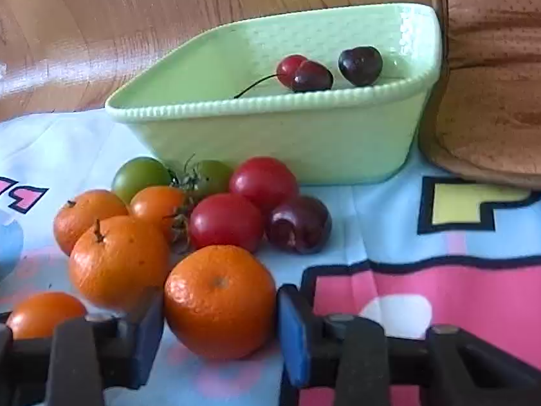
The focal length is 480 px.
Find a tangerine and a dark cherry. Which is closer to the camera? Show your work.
Tangerine: at (221, 301), depth ≈ 12.9 cm
Dark cherry: at (298, 223), depth ≈ 18.2 cm
Comparison: 12.9 < 18.2
Closer to the camera: tangerine
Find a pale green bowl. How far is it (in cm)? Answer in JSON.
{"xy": [294, 132], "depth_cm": 20.3}
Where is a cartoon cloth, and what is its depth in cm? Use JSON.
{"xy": [519, 299], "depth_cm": 13.3}
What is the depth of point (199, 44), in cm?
34.0
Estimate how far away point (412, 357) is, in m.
0.085
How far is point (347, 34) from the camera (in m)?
0.320
